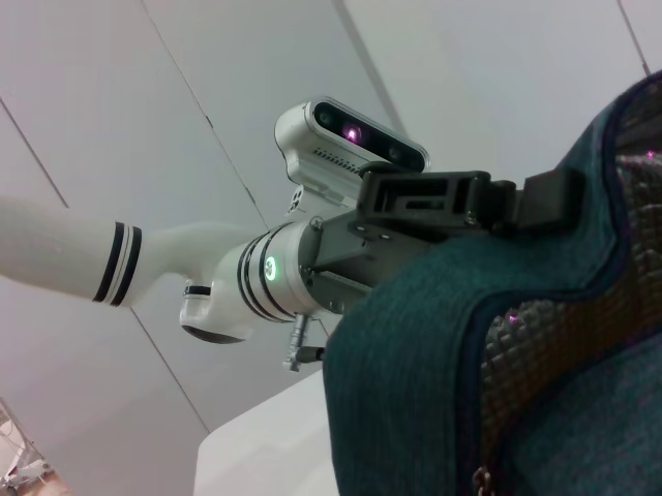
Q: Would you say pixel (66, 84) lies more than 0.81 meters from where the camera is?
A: Yes
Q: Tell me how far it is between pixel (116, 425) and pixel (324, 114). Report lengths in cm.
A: 127.7 centimeters
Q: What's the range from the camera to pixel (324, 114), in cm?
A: 32.3 centimeters
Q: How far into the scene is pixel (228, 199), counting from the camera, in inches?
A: 52.2 inches
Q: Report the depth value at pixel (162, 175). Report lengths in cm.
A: 130.2 centimeters
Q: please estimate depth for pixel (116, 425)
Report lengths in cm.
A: 141.0 centimeters
